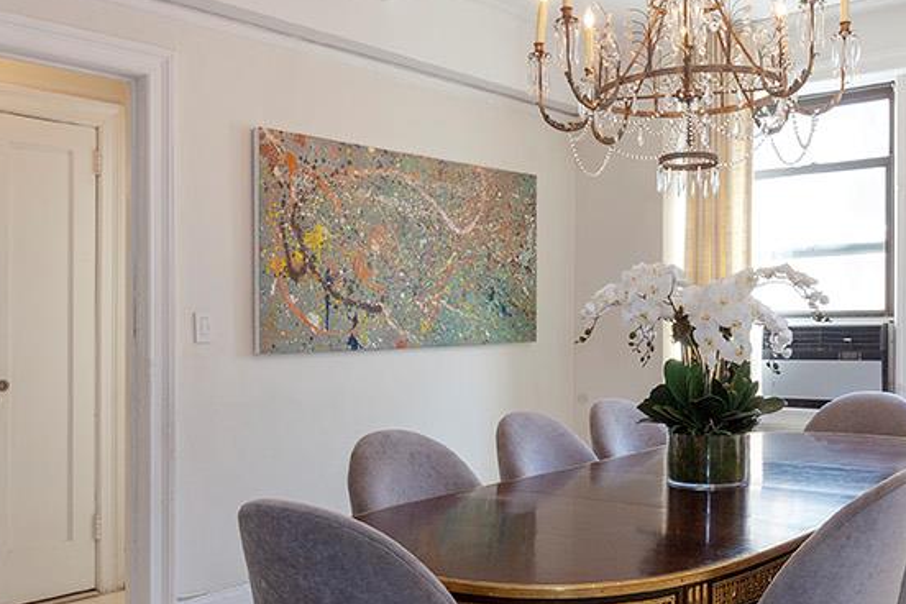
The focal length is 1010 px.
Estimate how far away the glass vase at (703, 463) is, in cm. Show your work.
Edges: (665, 460), (751, 460)
True span ≈ 22.7 cm
Apparent span = 751 − 665 = 86 px
Depth = focal length × true span / apparent span = 1010 × 22.7 / 86 = 266.6 cm
